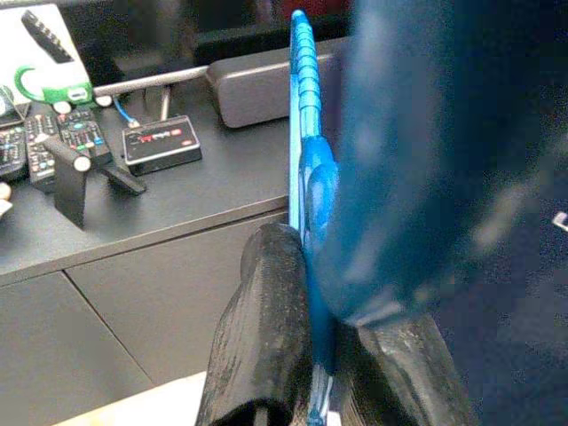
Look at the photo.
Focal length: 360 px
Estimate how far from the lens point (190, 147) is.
46.1 cm.

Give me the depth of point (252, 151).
47.2 cm.

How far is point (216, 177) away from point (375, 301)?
39.1 cm.

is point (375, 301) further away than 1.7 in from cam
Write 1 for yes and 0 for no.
1

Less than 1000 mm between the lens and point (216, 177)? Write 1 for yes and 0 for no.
1

